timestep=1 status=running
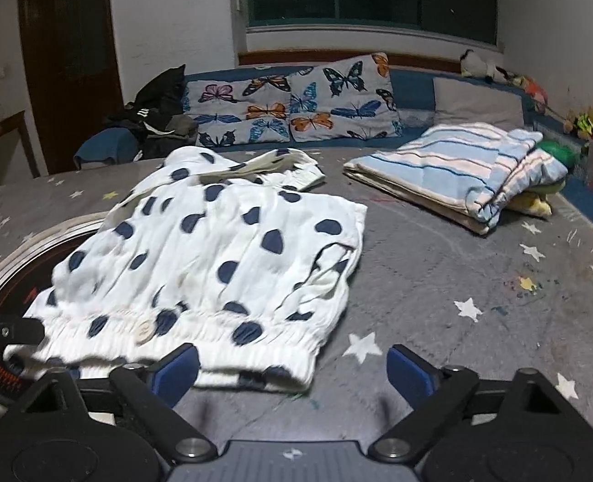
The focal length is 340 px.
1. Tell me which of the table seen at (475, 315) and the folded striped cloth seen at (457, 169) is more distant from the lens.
folded striped cloth
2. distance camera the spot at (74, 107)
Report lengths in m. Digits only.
1.909
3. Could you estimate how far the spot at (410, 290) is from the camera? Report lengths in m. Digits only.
0.235
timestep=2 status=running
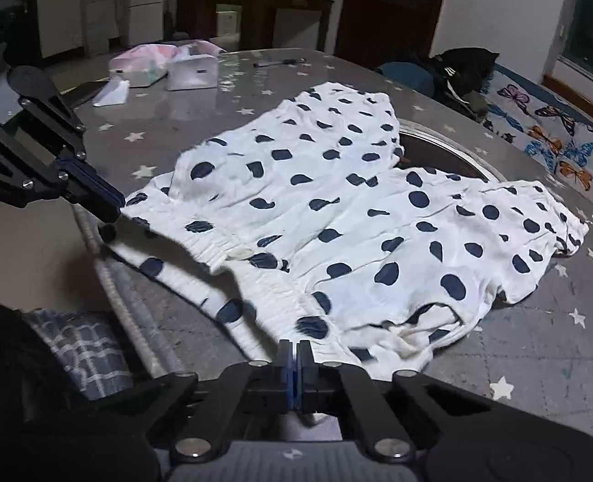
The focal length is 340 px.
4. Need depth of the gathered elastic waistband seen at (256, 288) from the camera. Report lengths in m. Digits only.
0.199
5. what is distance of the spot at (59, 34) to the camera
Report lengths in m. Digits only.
2.922
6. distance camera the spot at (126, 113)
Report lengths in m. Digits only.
0.420
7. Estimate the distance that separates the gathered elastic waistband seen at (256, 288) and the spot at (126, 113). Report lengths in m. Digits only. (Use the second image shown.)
0.378
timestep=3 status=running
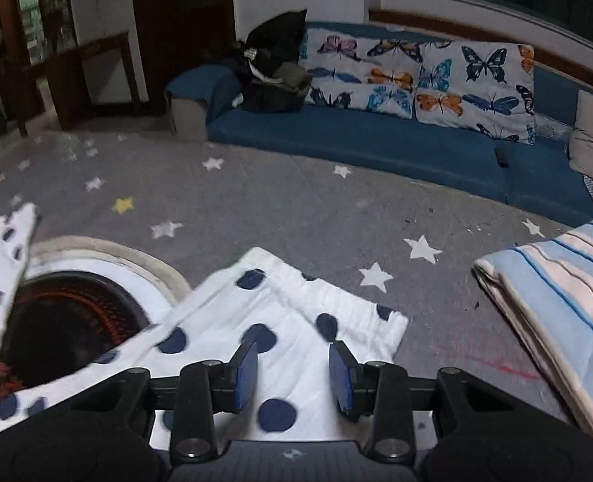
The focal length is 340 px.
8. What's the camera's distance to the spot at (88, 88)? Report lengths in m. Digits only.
2.403
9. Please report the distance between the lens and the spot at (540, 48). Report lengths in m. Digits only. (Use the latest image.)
1.350
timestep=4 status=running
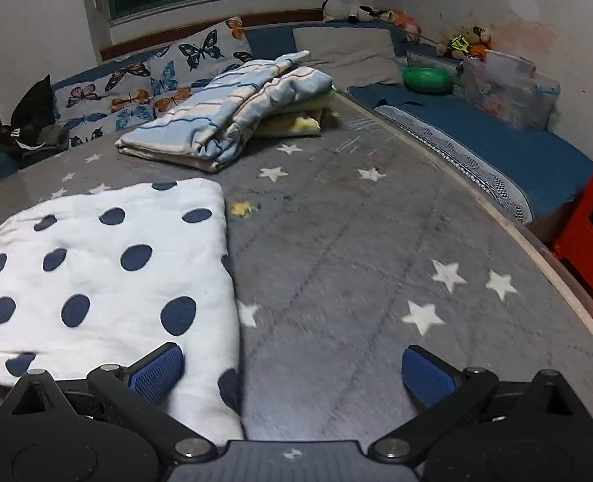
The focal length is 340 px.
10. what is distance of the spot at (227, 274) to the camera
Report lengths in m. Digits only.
0.183
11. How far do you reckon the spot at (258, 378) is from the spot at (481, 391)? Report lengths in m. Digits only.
0.107
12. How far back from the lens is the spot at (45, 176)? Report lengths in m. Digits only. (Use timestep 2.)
0.161
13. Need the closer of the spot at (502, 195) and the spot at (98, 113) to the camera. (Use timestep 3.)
spot at (502, 195)
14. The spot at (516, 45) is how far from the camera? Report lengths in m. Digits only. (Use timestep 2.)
1.474
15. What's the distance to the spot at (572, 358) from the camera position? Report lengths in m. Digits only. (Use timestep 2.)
0.207
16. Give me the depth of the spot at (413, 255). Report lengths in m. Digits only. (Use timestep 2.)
0.260
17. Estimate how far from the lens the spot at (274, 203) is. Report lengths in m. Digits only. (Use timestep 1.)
0.260
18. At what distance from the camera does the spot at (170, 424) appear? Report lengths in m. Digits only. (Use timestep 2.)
0.061
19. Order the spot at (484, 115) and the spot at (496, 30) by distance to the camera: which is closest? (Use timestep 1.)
spot at (484, 115)
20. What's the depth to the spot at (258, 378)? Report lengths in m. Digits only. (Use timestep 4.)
0.150
